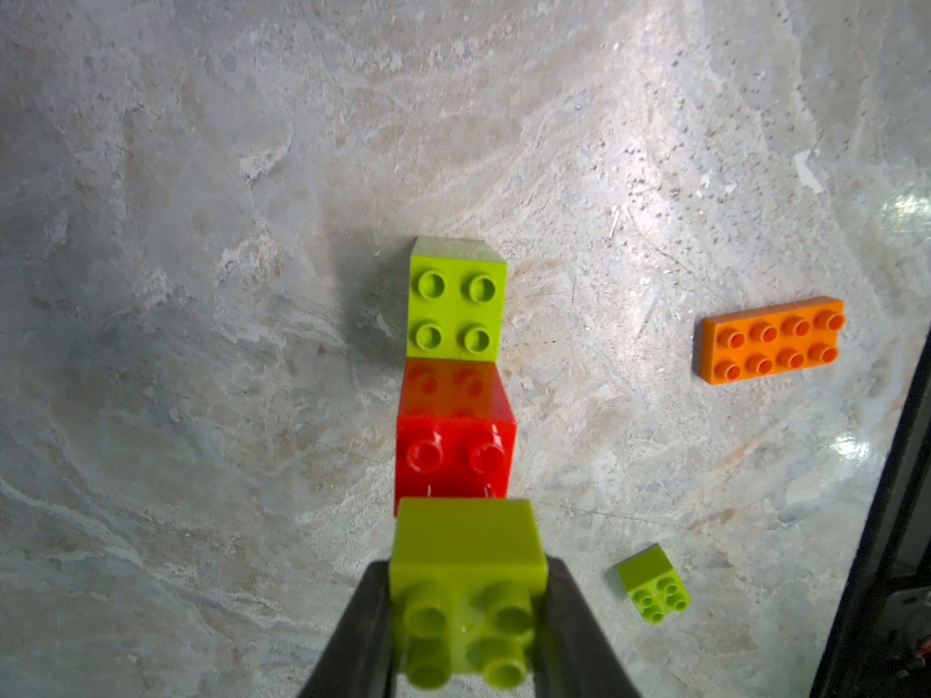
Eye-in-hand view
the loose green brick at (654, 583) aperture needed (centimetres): 3.3
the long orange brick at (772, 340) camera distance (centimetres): 19.5
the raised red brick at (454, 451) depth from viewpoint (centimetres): 11.3
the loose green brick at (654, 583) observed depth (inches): 9.7
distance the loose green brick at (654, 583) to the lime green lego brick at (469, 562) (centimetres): 22.8
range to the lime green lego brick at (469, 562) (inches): 3.1
